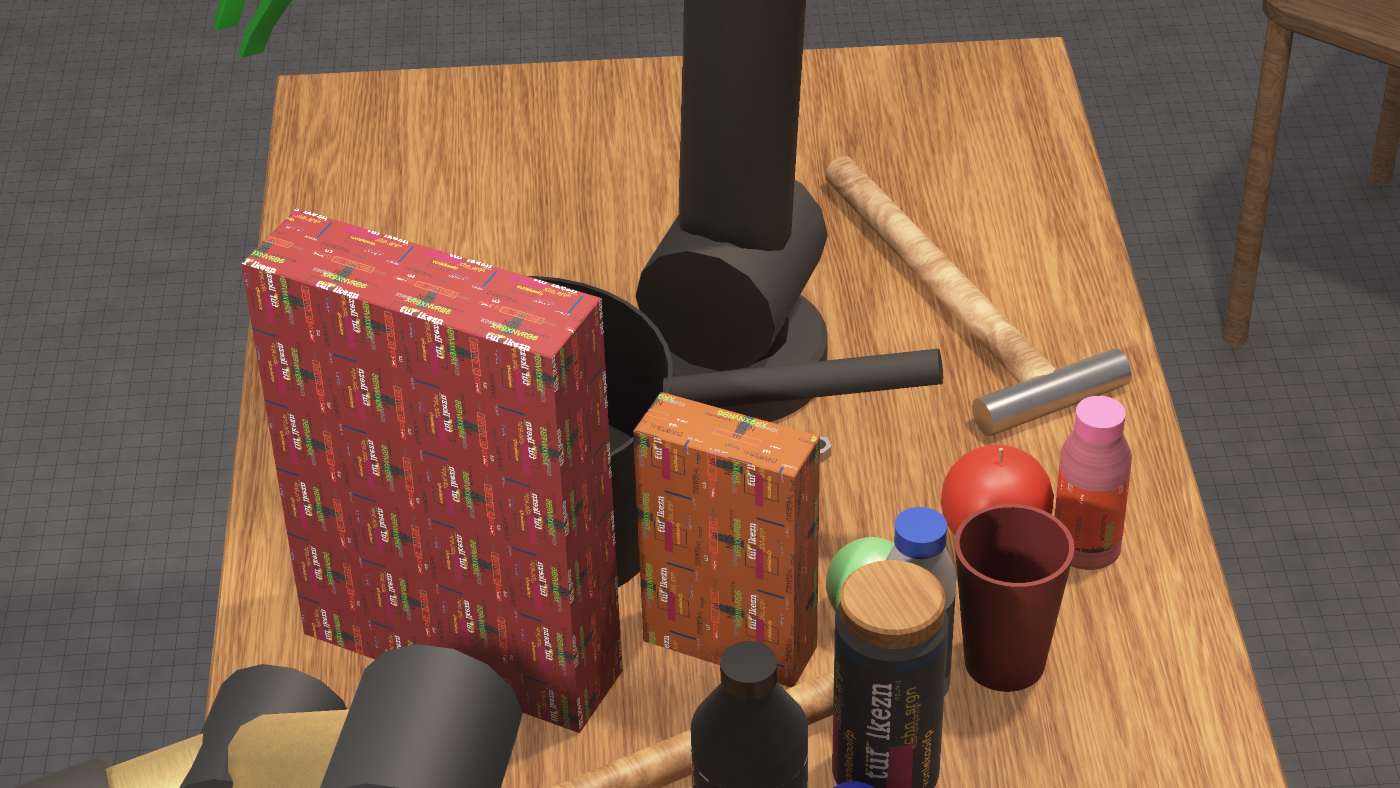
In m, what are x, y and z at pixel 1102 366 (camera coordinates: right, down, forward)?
(0.272, -0.019, 1.764)

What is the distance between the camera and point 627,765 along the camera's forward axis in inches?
59.21

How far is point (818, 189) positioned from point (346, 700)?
1.953 feet

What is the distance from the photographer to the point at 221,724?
126.2 centimetres

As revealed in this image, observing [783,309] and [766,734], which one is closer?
[766,734]

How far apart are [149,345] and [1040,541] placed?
5.587 feet

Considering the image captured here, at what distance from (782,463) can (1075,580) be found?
0.267 meters

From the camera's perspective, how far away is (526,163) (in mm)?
1998

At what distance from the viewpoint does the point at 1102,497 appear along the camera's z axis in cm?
161.2

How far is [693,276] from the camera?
1.695 meters

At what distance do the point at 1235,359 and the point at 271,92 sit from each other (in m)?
1.302

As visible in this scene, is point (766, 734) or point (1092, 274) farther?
point (1092, 274)

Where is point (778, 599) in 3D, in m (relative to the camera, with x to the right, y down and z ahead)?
(0.046, 0.121, 1.536)

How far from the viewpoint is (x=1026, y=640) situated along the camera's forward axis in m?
1.541

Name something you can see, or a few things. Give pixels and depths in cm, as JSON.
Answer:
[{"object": "box", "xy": [441, 457], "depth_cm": 145.7}]

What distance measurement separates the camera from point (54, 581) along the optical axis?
2740 millimetres

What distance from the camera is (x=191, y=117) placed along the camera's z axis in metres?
3.383
